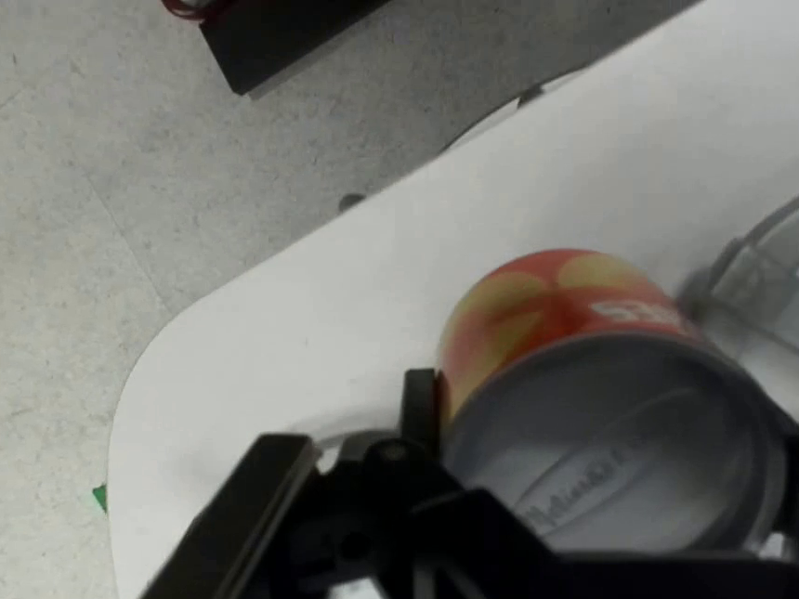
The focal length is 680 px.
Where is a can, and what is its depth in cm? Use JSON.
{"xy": [609, 425], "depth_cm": 13.3}
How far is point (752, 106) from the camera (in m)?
0.18
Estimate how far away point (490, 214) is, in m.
0.20
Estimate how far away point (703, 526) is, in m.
0.14
